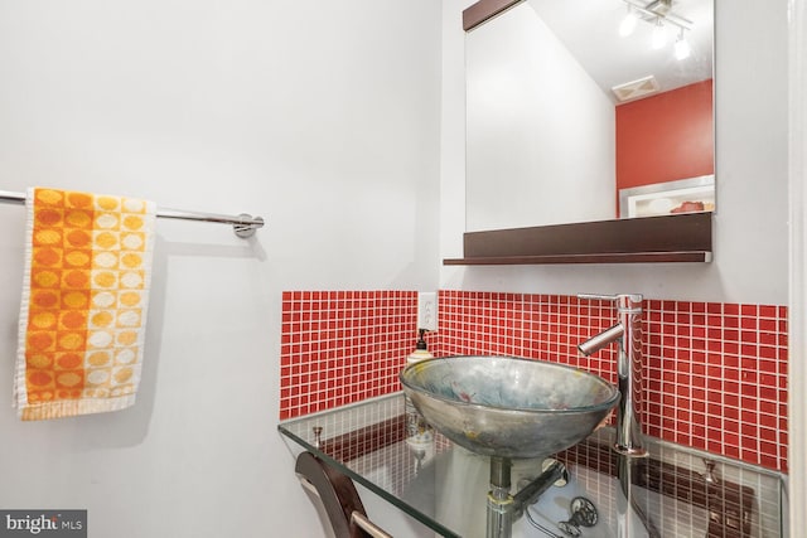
1. Set the gripper width for the chrome faucet: how wide is it, in cm? Don't use digits.
twelve centimetres
2. Estimate the physical length of the chrome faucet from the picture. Give it in cm. Don't use digits.
thirty-two centimetres
3. Which has the larger distance to the camera, the chrome faucet or the dark wood shelf?
the dark wood shelf
4. Judging true size rather than image size, which is larger, the dark wood shelf or the orange and white towel @ <82, 304>?
the dark wood shelf
